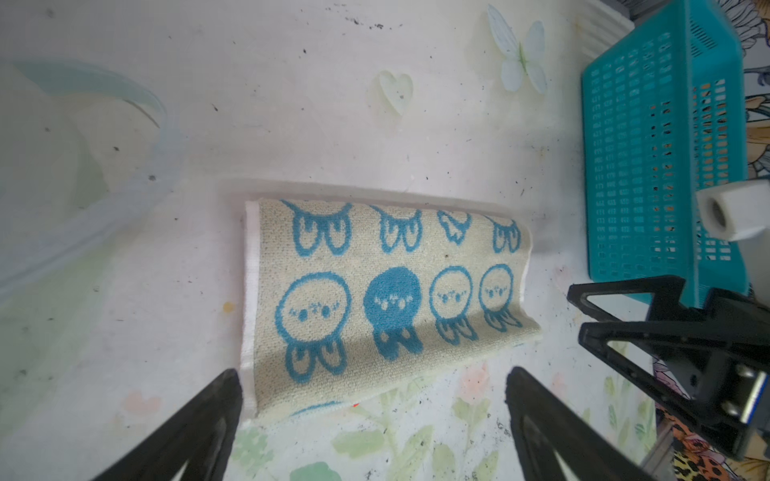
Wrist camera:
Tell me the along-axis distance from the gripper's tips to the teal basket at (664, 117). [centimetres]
I'd say 24.0 cm.
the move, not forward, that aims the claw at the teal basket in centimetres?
Shift 31.0 cm right and 6.0 cm up.
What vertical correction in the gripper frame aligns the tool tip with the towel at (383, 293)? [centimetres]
It's 4.0 cm down.
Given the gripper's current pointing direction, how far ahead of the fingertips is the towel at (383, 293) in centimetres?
Estimated 9.8 cm.
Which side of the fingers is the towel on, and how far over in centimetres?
I'd say 0.8 cm right.
